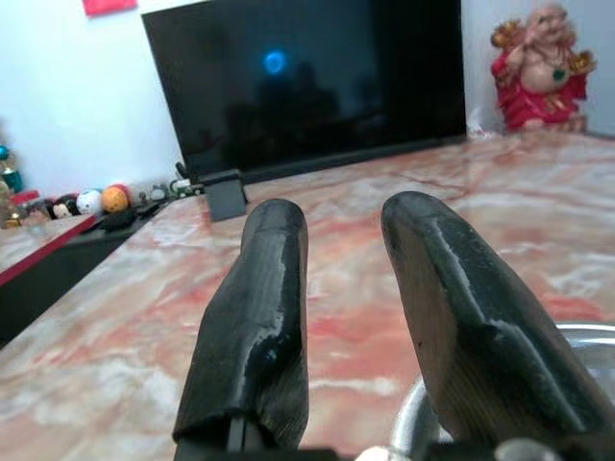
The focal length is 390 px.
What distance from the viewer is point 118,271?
569mm

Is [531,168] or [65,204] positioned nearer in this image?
[531,168]

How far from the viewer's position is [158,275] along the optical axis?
52.0 centimetres

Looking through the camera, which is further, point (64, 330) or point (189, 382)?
point (64, 330)

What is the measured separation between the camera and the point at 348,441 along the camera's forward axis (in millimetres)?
226

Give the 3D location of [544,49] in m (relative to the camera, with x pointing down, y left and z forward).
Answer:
(-0.615, -0.834, 1.309)

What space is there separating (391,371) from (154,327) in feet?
0.813

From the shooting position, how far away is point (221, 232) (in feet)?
2.071

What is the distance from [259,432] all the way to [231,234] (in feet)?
1.825

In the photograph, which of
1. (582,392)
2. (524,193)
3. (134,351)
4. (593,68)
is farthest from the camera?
(593,68)

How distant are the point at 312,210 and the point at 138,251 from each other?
0.291m

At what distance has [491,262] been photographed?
0.067 metres

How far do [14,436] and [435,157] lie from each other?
0.765 meters

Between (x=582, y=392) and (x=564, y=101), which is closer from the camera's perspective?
(x=582, y=392)

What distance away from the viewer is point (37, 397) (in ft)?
1.076

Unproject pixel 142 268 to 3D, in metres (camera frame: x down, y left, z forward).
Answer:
(0.058, 0.229, 0.556)

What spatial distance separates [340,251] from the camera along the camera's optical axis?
1.537 ft

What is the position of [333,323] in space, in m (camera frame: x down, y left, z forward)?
(0.083, -0.027, 0.337)

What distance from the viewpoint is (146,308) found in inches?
17.15

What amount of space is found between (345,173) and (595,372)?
0.652 metres

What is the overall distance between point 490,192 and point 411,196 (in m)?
0.509

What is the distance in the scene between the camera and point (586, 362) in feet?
0.685

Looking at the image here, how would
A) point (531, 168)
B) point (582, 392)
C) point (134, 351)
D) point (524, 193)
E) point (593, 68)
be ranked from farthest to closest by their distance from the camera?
point (593, 68) > point (531, 168) > point (524, 193) > point (134, 351) > point (582, 392)
